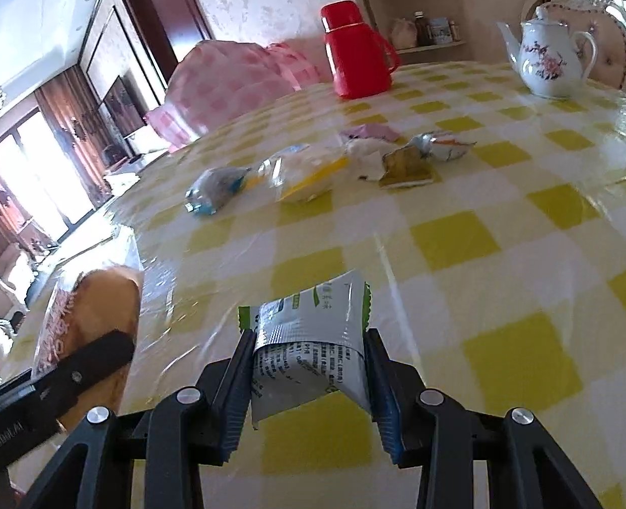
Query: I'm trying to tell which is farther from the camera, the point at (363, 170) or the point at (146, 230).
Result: The point at (146, 230)
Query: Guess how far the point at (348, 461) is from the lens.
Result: 0.122 m
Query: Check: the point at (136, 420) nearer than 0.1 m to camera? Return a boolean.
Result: True
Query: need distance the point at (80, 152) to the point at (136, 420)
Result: 5.547 m
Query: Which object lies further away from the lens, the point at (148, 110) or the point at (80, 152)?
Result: The point at (80, 152)
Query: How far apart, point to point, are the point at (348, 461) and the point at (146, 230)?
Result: 0.430 m
